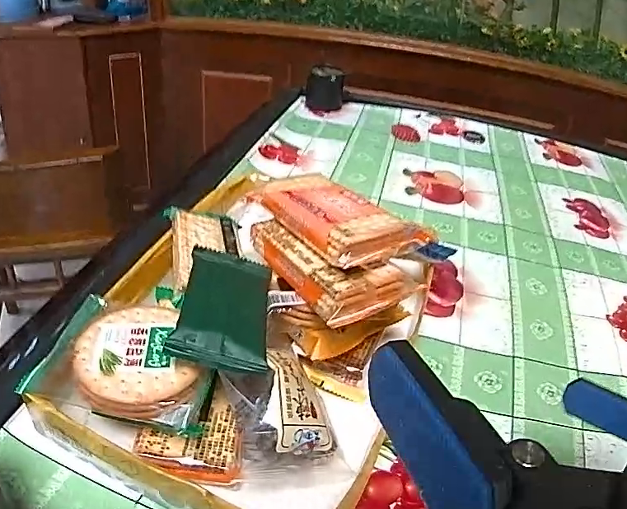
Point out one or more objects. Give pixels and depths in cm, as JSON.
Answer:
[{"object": "dark green packet", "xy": [218, 313], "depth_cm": 26.8}, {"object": "wooden chair", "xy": [16, 202], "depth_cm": 95.0}, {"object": "dark cup", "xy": [325, 91], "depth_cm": 73.8}, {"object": "green checked fruit-print cloth", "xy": [585, 284], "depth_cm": 45.6}]

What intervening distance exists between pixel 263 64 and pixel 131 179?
24.18 inches

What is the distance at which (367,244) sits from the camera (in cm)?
30.2

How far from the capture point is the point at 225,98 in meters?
1.512

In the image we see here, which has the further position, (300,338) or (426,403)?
(300,338)

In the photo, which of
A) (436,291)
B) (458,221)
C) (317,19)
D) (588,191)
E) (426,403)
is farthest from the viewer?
(317,19)

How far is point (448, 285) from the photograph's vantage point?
43.8 cm

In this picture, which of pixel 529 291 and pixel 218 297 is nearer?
pixel 218 297

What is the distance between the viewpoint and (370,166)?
0.612 meters

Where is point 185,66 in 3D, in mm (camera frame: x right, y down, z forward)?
(-382, -589, 1475)

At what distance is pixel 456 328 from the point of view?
0.393 m

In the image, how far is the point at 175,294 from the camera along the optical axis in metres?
0.300

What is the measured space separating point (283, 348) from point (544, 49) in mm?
1377

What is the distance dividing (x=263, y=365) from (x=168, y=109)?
4.886 feet

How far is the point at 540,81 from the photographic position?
130.9cm

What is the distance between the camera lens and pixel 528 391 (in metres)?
0.344

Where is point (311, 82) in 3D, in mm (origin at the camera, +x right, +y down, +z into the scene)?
(4, -255, 738)

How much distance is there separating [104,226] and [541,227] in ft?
2.506
